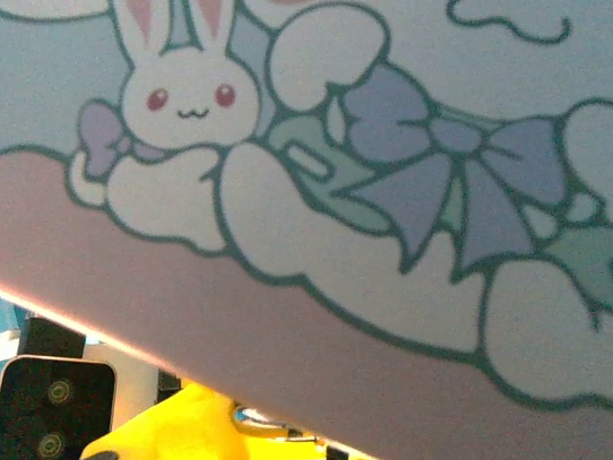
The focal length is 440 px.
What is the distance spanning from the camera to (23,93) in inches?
2.35

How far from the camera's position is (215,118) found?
0.058m

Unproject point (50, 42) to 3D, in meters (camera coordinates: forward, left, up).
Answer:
(0.060, 0.035, 0.026)

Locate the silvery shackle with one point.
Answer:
[265,422]

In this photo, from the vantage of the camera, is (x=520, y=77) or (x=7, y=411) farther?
(x=7, y=411)

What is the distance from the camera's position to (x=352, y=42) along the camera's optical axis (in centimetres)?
5.7

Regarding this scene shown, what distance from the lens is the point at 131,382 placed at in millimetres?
175

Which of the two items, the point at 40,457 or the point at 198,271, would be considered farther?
the point at 40,457

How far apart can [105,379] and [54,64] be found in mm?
143

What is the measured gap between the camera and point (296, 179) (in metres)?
0.056

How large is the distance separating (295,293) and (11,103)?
4.7 cm

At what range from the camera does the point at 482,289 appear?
0.174ft

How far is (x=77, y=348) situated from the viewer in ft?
0.552

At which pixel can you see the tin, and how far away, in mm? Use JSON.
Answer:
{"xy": [386, 130], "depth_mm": 56}

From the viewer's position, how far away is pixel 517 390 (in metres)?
0.052

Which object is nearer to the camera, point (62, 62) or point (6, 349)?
point (62, 62)

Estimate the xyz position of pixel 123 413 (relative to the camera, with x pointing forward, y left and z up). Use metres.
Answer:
(0.170, 0.072, -0.072)

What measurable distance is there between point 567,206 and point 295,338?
0.036 m

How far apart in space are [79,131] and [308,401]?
4.6cm
